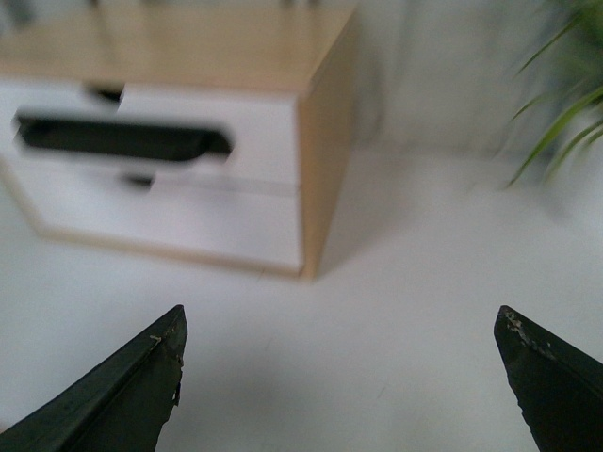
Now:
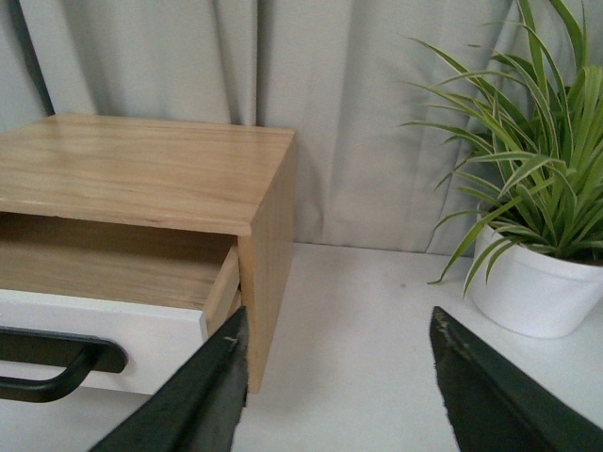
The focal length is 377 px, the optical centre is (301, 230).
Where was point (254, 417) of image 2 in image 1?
[310, 301]
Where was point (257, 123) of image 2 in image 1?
[312, 1]
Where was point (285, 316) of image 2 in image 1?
[341, 213]
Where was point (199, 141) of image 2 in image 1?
[250, 19]
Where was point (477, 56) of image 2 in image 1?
out of view
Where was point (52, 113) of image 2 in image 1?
[100, 5]
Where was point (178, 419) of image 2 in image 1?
on the gripper
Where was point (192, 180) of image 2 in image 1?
[244, 49]
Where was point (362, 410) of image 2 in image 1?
[421, 300]
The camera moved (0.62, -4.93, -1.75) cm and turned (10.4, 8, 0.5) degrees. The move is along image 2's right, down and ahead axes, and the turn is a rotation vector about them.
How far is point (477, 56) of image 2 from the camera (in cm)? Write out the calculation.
Match in image 1: out of view, so can't triangulate
Depth by eye ≈ 46.3 cm
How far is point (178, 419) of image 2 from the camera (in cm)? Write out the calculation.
Match in image 1: it moves with the camera, so can't triangulate
Depth by eye ≈ 6.2 cm
